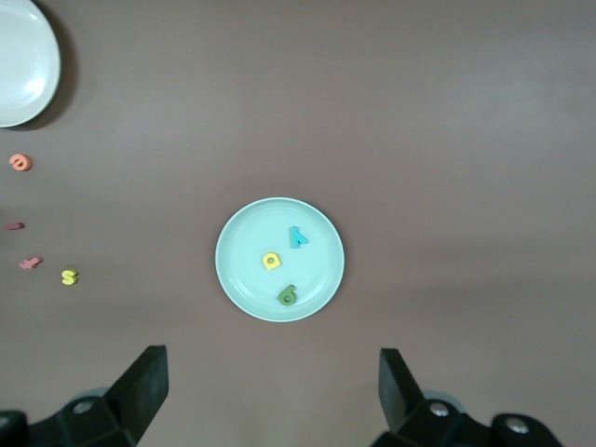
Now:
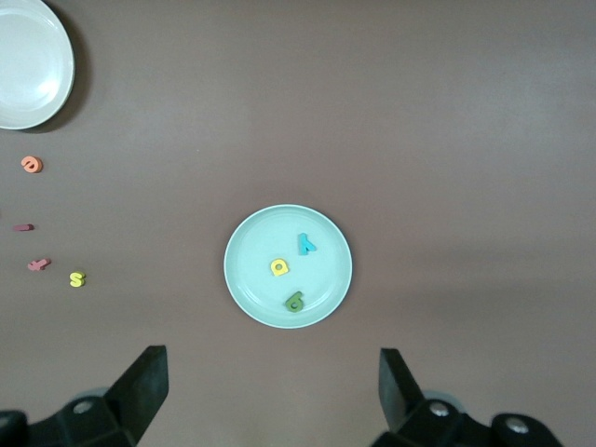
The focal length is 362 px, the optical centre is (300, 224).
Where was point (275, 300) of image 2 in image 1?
[267, 293]
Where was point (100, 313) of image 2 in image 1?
[93, 310]
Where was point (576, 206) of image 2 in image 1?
[568, 193]
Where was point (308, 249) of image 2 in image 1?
[300, 242]
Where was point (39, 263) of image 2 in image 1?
[31, 261]
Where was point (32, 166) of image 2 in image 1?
[20, 164]
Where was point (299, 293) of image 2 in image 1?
[292, 287]
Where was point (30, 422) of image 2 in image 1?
on the gripper
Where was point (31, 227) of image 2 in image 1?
[21, 226]
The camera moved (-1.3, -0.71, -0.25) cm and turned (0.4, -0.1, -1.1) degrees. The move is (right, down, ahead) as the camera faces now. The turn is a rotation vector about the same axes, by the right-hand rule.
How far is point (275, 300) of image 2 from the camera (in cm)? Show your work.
Same point in image 1: (267, 293)
Lens distortion: small
Without the rotation = (267, 293) rotated by (-0.4, 0.1, 1.1) degrees = (266, 295)
Shift in x = 266 - 275 = -9 px, too small to triangulate
Estimated depth ≈ 58.7 cm
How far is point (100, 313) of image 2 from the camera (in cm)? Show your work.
Same point in image 1: (93, 310)
Lens distortion: small
Without the rotation = (93, 310) rotated by (-0.4, 0.1, 1.1) degrees = (92, 309)
Shift in x = 92 - 100 = -8 px, too small to triangulate
Estimated depth ≈ 60.8 cm
